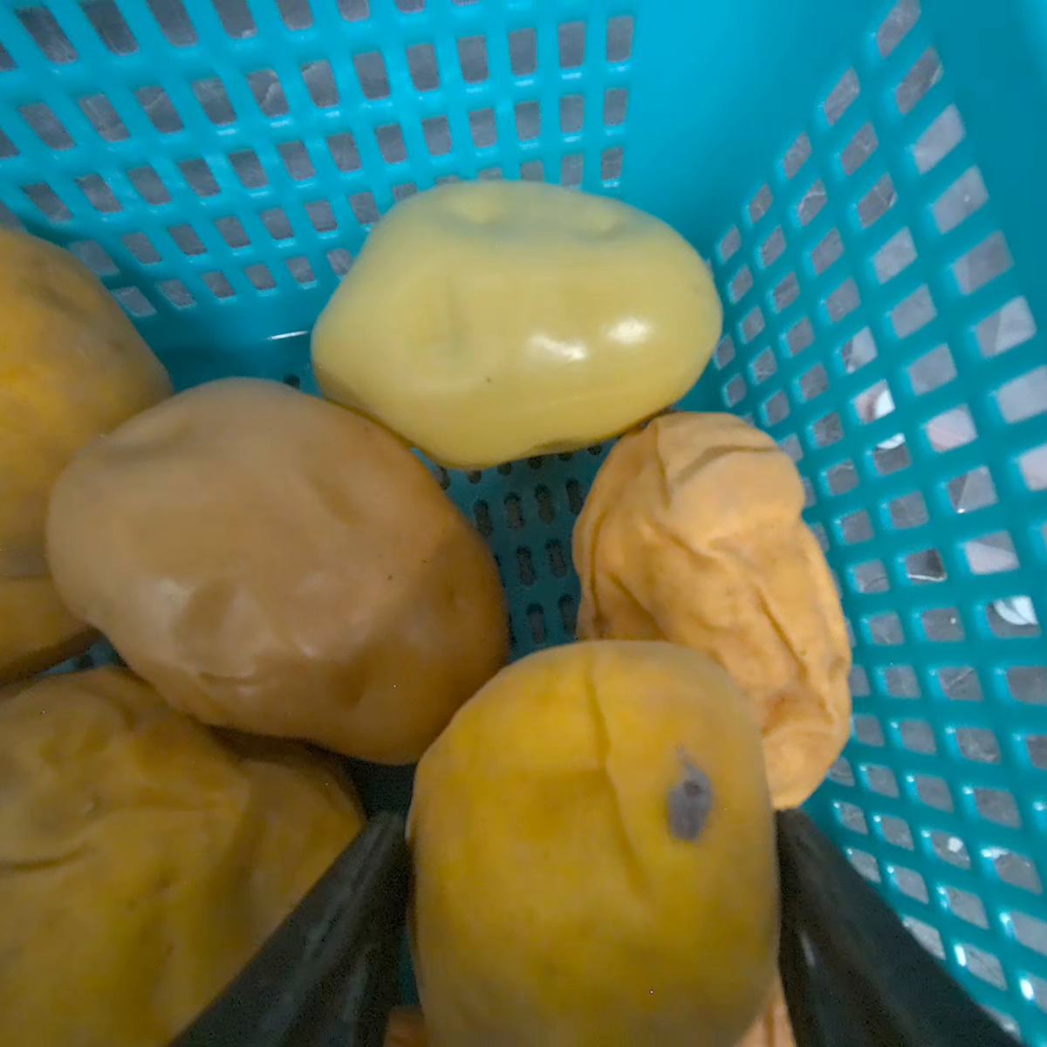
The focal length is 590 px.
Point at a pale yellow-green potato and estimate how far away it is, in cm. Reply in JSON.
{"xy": [519, 316], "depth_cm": 11.5}
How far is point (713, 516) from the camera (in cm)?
10.9
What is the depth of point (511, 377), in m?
0.118
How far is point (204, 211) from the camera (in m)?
0.133
